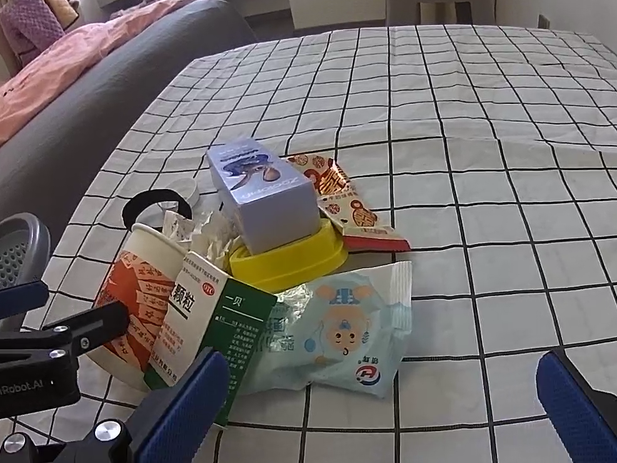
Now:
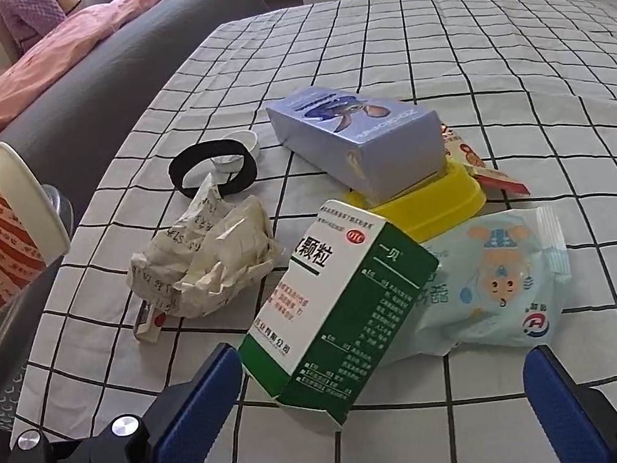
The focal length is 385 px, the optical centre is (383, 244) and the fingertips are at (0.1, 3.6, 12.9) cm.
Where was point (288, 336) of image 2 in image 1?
[174, 367]
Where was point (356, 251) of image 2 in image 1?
[209, 301]
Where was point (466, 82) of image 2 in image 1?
[387, 130]
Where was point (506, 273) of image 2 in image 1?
[348, 327]
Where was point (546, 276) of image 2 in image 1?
[382, 332]
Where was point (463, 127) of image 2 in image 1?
[374, 177]
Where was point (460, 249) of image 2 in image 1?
[307, 305]
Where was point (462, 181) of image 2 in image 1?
[325, 242]
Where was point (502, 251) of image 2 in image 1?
[346, 307]
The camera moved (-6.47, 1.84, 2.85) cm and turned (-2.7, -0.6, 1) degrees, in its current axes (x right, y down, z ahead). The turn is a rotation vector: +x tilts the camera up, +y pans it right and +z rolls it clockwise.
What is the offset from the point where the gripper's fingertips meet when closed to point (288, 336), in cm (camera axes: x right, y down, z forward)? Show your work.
Same point in image 1: (174, 367)
Lens distortion: too large to triangulate
Depth ≈ 13.7 cm
Right of the camera ≈ -3.5 cm
Down from the camera ≈ 3.4 cm
From the fingertips = (right, down, depth) − fingertips = (-3.5, 3.4, 13.7) − (0.1, 3.6, 12.9) = (-3.6, -0.2, 0.8) cm
Between the fingers? maybe
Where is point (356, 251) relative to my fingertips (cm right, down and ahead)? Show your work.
Same point in image 1: (209, 301)
Lens distortion: too large to triangulate
Depth ≈ 13.8 cm
Right of the camera = (x − centre x) × depth / focal length = (356 − 383) × 13.8 / 385 = -1.0 cm
Down from the camera = (y − centre y) × depth / focal length = (251 − 244) × 13.8 / 385 = 0.3 cm
From the fingertips = (right, down, depth) − fingertips = (-1.0, 0.3, 13.8) − (0.1, 3.6, 12.9) = (-1.1, -3.3, 0.9) cm
Between the fingers? no
